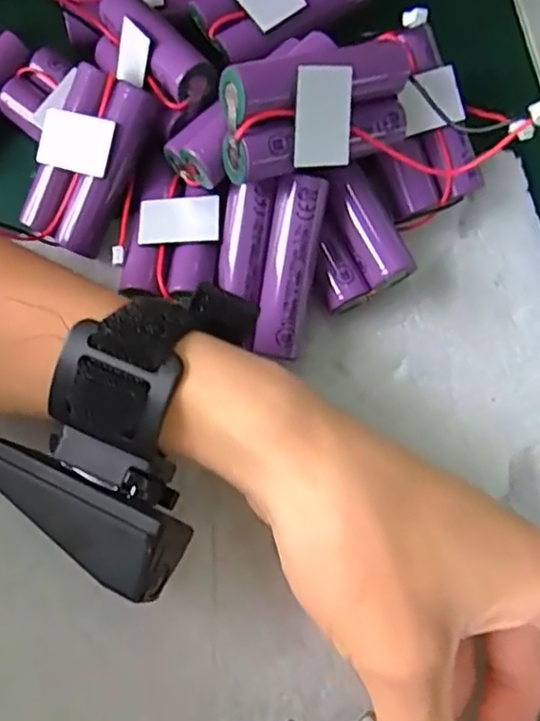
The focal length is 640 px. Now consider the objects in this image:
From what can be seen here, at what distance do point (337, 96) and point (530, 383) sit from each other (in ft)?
0.421

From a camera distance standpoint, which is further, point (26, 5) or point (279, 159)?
point (26, 5)

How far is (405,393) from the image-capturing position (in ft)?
0.824

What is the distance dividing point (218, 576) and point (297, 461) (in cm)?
9.0

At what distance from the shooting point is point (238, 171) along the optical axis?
0.217 metres

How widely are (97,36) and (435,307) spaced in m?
0.183

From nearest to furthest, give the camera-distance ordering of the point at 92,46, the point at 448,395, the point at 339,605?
the point at 339,605 < the point at 448,395 < the point at 92,46

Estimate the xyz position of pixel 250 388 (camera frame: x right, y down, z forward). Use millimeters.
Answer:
(-6, 8, 174)

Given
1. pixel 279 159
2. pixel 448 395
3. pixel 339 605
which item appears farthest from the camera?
pixel 448 395

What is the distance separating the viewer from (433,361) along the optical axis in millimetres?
255

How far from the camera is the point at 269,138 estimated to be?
0.213 metres

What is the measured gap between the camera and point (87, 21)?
0.267 meters

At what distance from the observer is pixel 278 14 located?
0.816 ft

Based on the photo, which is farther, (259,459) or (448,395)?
(448,395)

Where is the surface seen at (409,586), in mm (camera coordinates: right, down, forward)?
(34, 57, 161)

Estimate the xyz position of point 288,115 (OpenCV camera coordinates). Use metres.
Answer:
(0.005, -0.079, 0.212)

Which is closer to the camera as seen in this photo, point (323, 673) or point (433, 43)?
point (323, 673)

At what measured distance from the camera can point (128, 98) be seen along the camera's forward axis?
23.6 cm

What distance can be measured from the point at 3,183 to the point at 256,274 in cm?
13.1

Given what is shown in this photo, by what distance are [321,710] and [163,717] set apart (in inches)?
2.25

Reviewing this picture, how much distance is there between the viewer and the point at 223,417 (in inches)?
6.80

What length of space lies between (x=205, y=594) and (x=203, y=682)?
0.031 meters

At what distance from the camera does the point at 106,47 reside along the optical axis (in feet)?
0.894
